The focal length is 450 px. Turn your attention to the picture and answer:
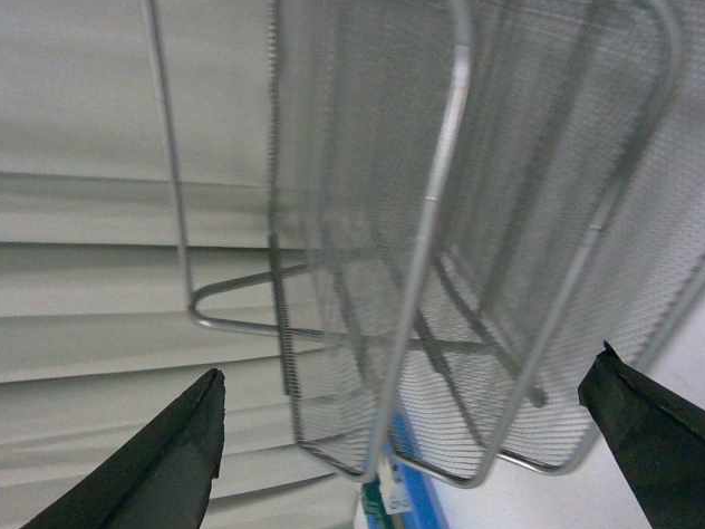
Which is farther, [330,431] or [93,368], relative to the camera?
[93,368]

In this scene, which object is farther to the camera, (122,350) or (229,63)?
(122,350)

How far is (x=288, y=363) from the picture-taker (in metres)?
0.32

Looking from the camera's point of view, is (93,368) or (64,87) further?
(93,368)

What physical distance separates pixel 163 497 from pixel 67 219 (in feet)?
1.43

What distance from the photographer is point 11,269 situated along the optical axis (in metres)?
0.43

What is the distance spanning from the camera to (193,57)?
1.280 feet

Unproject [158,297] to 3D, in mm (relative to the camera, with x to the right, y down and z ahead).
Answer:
(-213, 36, 487)

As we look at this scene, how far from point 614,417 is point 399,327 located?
0.09 meters

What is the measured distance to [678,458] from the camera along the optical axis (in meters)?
0.07

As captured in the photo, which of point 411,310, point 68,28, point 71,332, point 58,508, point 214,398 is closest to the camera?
point 58,508

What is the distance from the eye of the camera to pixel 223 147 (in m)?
0.45

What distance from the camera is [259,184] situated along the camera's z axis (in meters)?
0.47

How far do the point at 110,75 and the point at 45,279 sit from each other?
0.21 m

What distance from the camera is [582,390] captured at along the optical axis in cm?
10.6

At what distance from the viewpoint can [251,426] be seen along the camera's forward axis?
27.29 inches

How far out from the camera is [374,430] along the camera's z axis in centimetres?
21.0

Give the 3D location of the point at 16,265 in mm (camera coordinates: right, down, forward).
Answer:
(-328, 1, 429)

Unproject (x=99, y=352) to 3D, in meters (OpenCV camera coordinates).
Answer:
(-0.302, 0.105, 0.525)

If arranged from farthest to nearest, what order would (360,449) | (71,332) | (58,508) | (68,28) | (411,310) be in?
1. (71,332)
2. (68,28)
3. (360,449)
4. (411,310)
5. (58,508)

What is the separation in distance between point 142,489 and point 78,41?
0.42 metres

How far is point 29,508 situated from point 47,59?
2.052ft

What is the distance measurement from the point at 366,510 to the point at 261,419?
22.9cm
